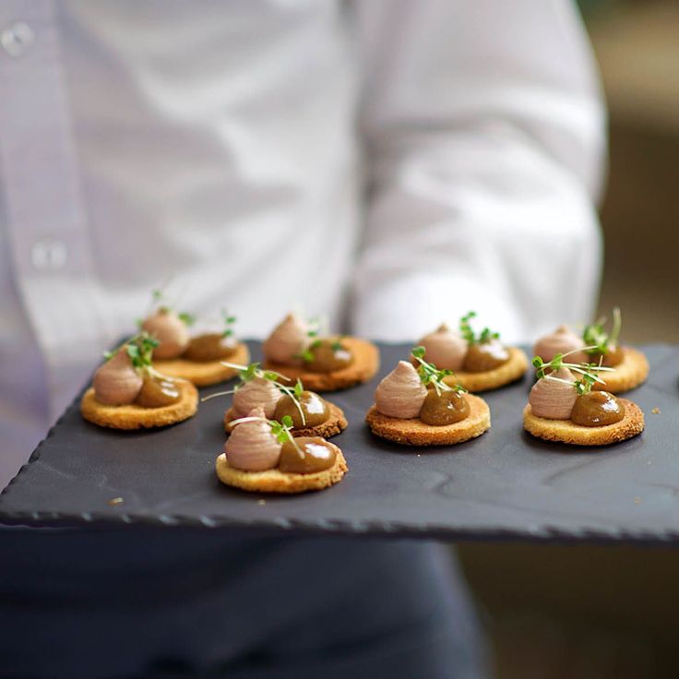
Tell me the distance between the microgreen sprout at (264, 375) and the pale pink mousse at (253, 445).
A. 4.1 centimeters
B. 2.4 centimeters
A
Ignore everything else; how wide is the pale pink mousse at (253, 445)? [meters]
0.019 meters.
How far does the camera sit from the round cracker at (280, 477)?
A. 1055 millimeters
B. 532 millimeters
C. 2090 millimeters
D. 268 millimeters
B
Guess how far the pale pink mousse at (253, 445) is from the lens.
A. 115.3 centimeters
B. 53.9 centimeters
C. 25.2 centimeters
B
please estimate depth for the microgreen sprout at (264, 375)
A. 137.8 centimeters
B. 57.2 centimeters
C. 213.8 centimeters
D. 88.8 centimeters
B
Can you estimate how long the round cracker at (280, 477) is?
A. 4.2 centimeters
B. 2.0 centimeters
A
